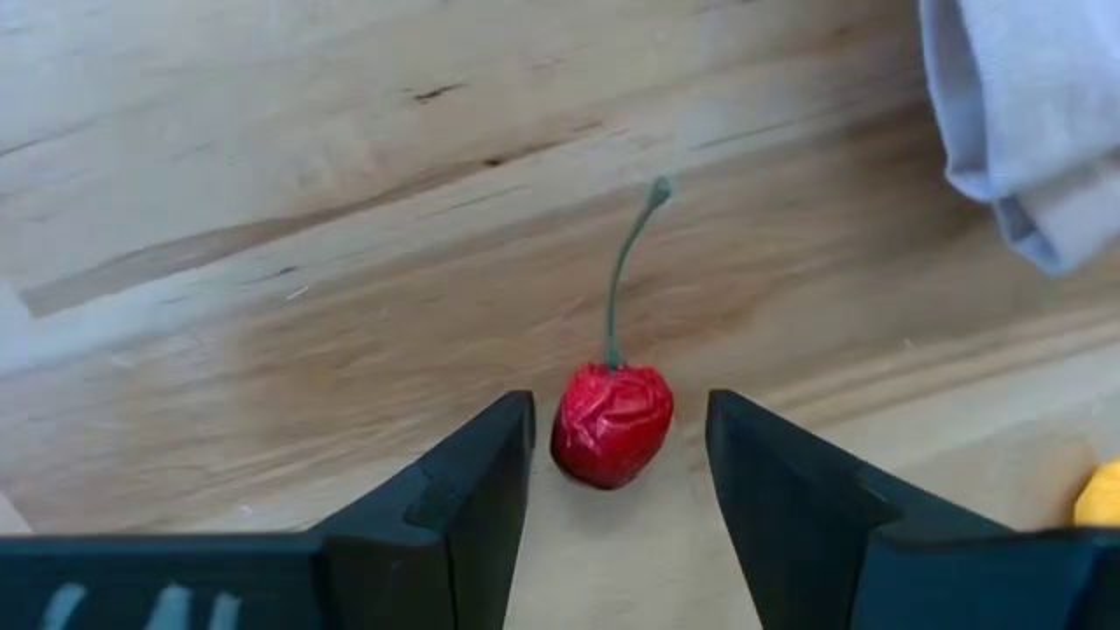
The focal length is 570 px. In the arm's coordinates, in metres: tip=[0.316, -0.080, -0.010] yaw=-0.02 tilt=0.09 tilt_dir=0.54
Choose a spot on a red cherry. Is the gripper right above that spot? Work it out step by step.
Red cherry: pixel (611, 422)
Spot straight below the gripper: (621, 416)
Error right in the picture: about -0.004 m
Error up in the picture: about 0.005 m
Picture right, in the arm's axes = (cos(yaw), sin(yaw)) = (cos(-0.02), sin(-0.02)) = (1.000, -0.020)
Picture up, in the arm's axes = (-sin(yaw), cos(yaw)) = (0.020, 1.000)
Move = error right * picture right + error up * picture up = -0.004 * (1.000, -0.020) + 0.005 * (0.020, 1.000) = (-0.004, 0.005) m
Target = tip + move = (0.316, -0.080) + (-0.004, 0.005) = (0.312, -0.075) m
Distance to move = sqrt((-0.004)^2 + 0.005^2) = 0.006 m
Lined up (within 0.02 m)? 0.006 < 0.02, so yes
